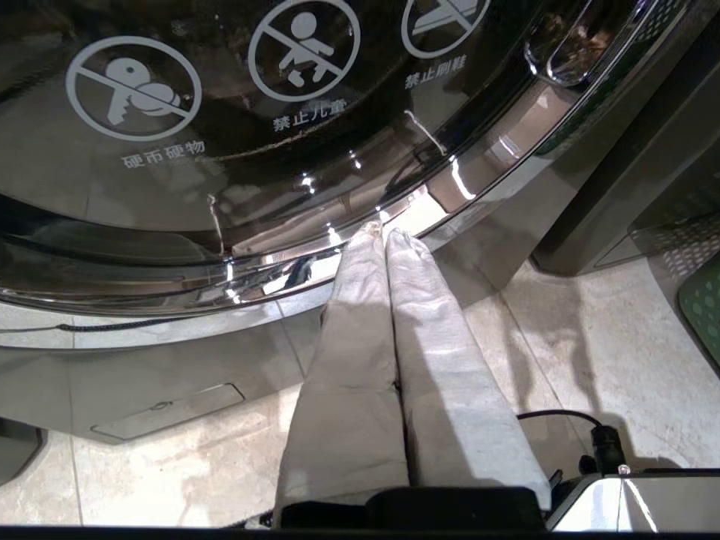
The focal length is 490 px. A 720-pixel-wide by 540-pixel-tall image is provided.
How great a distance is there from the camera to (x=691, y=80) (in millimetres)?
455

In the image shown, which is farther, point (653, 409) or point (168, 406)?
point (653, 409)

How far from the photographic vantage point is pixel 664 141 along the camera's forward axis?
20.32 inches

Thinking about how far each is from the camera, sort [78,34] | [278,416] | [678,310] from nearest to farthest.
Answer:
[78,34], [278,416], [678,310]

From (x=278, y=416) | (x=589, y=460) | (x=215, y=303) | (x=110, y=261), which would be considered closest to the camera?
(x=110, y=261)

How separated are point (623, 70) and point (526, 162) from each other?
0.082 metres

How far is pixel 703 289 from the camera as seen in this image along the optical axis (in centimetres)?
72.3

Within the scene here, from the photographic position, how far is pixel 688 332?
777 millimetres

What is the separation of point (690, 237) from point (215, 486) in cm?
81.4

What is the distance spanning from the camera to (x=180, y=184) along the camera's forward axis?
0.262m

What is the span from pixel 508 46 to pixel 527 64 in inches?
1.44

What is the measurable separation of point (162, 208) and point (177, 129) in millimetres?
61

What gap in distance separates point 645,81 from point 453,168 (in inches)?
6.16

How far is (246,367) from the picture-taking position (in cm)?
53.5

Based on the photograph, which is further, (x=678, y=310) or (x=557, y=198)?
(x=678, y=310)

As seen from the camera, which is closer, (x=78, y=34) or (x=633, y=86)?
(x=78, y=34)

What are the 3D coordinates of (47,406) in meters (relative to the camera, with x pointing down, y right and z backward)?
(0.124, -0.283, -0.430)

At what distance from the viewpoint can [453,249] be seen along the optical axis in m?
0.491

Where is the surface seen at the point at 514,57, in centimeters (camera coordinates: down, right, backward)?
(-13.0, 9.4, -30.7)

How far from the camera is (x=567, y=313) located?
0.781m

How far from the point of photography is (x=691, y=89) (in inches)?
18.09

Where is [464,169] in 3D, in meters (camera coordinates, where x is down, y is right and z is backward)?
(-0.075, 0.078, -0.375)

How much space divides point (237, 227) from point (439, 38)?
0.164 meters
